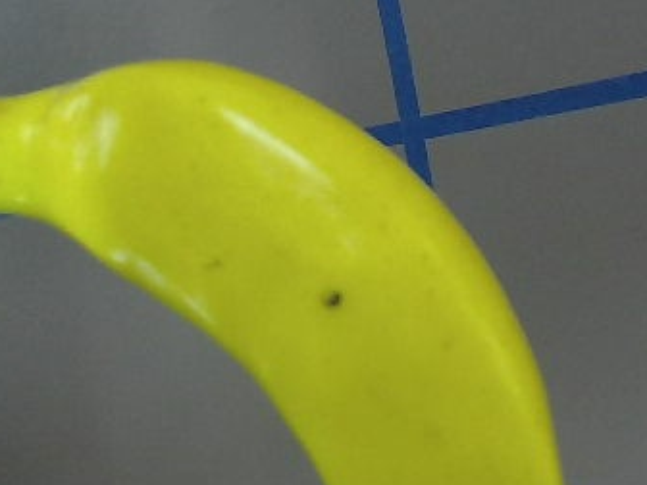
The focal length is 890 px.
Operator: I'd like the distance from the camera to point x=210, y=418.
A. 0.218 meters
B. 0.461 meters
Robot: B.
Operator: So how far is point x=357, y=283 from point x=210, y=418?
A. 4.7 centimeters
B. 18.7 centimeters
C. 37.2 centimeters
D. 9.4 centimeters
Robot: C.
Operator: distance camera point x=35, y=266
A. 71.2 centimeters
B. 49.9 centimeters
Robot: B.
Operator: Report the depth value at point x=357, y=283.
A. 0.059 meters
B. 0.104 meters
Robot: B.
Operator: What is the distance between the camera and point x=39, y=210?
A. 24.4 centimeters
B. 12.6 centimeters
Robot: B.
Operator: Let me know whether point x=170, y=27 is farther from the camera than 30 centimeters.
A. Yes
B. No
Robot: A.
